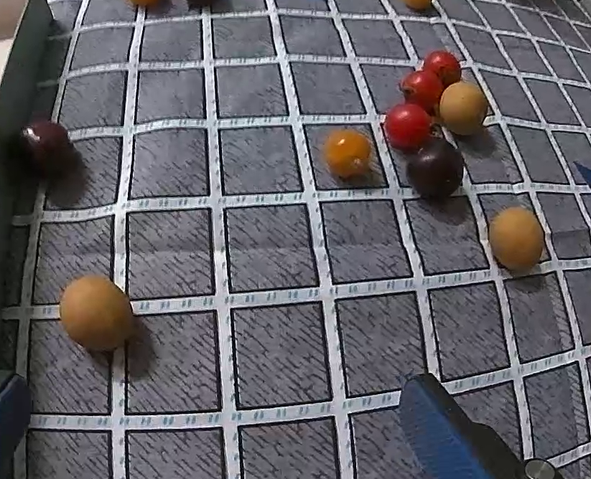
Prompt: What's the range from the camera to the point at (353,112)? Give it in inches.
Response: 8.3

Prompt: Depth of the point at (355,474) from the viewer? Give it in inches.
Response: 5.5

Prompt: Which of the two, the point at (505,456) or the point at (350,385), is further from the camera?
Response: point at (350,385)

